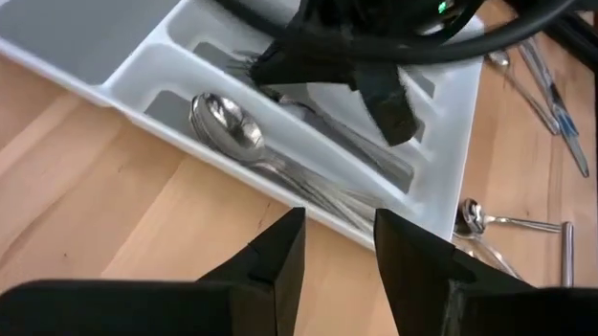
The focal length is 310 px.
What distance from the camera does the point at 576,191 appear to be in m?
0.398

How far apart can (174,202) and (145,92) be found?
8.4 centimetres

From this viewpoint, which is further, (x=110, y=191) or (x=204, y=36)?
(x=204, y=36)

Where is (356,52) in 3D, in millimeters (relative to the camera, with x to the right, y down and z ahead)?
(31, -62, 165)

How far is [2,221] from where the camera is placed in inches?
7.35

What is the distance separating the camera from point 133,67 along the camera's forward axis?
204mm

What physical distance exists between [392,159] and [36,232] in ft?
0.913

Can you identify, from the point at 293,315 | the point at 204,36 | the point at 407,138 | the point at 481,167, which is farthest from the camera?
the point at 481,167

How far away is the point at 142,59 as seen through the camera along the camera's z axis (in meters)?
0.209

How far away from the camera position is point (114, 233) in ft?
0.672

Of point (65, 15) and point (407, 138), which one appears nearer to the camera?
point (407, 138)

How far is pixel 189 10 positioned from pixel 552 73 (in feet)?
1.742

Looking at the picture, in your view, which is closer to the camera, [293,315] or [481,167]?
[293,315]

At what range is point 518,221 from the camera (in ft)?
1.119

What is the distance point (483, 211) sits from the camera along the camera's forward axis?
323mm

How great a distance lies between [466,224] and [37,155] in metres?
0.360

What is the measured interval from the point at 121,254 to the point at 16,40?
0.166 m

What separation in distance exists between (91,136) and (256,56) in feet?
0.471

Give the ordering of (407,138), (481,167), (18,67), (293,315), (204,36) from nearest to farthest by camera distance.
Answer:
(293,315) < (407,138) < (18,67) < (204,36) < (481,167)

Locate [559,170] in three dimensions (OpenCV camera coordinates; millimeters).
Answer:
(343, 4, 400)

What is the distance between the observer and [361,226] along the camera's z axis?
0.255 metres

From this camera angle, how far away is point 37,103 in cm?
21.3

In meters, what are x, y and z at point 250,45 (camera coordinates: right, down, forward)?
(-0.043, -0.108, 0.273)
